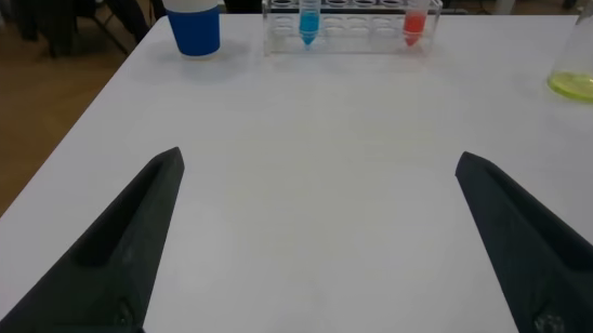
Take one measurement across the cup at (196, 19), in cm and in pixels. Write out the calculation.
Actual size ≈ 6.2 cm
Opposite edges: (169, 19), (218, 19)
Apparent size = 218 - 169 = 49 px
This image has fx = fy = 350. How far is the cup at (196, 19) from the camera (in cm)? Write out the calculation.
Distance from the camera = focal length * actual size / apparent size = 350 * 6.2 / 49 = 44.3 cm
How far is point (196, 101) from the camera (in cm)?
41.1
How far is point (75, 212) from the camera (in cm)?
28.9
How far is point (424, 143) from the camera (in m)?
0.35
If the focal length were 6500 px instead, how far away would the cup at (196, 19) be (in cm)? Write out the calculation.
Distance from the camera = focal length * actual size / apparent size = 6500 * 6.2 / 49 = 822.4 cm
